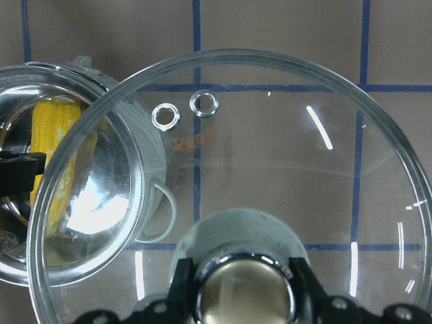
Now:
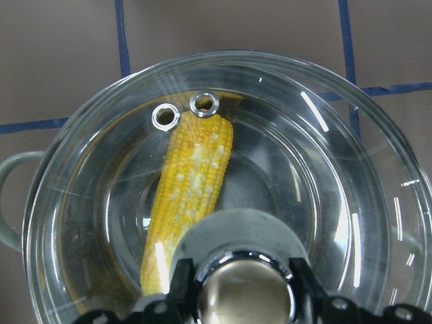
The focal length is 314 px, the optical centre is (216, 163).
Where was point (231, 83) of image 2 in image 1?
[55, 82]
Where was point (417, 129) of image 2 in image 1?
[243, 120]
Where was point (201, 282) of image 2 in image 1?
moved
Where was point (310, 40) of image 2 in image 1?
[169, 42]
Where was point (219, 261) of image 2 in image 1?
moved
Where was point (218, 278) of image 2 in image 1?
moved
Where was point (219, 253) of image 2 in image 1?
moved
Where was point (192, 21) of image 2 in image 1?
[79, 18]
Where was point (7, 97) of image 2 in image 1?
out of view
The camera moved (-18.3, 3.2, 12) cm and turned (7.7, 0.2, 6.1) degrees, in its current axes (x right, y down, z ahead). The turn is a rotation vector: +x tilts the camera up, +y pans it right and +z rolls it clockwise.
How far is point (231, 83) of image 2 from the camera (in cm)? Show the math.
Same point in image 1: (55, 82)
Lens distortion: small
Corrected for the turn = (55, 82) rotated by (-7.7, -0.2, -6.1) degrees = (52, 143)
Parallax in x = 52 - 231 = -179 px
Pixels from centre = 52 - 216 = -164 px
Depth = (focal length * move right - pixels from centre * move ahead) / parallax = (314 * (-18.3) - (-164) * 12) / (-179) = (-5746.2 - (-1968)) / (-179) = -3778.2 / (-179) = 21.1 cm
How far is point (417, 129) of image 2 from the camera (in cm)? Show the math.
Same point in image 1: (243, 120)
Lens distortion: small
Corrected for the turn = (243, 120) rotated by (-7.7, -0.2, -6.1) degrees = (239, 160)
Parallax in x = 239 - 417 = -178 px
Pixels from centre = 239 - 216 = 23 px
Depth = (focal length * move right - pixels from centre * move ahead) / parallax = (314 * (-18.3) - 23 * 12) / (-178) = (-5746.2 - 276) / (-178) = -6022.2 / (-178) = 33.8 cm
